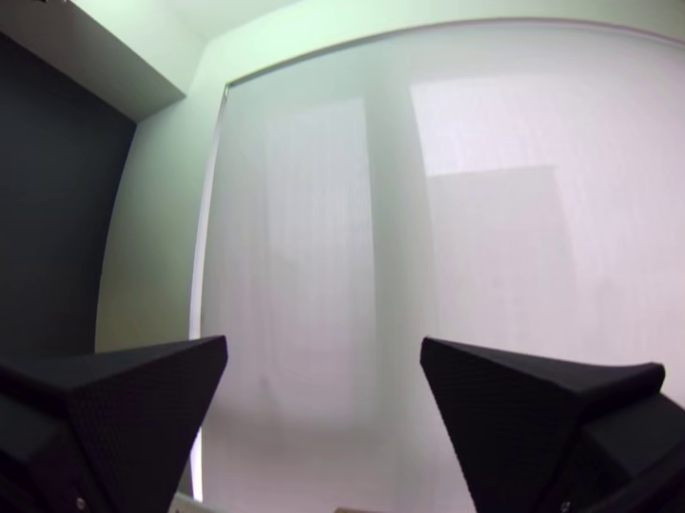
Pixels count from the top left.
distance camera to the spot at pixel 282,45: 97.7 cm.
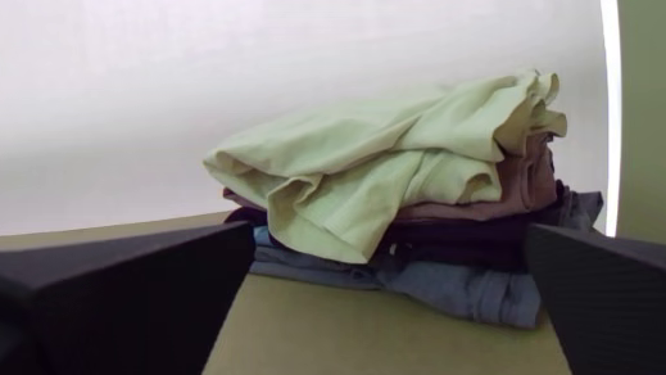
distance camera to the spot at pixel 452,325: 29.3 cm.
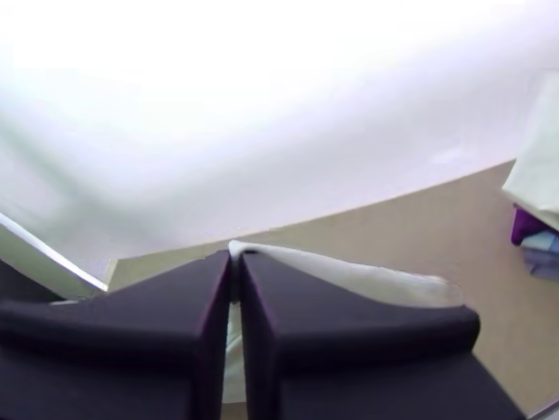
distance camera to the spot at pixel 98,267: 101.9 cm.
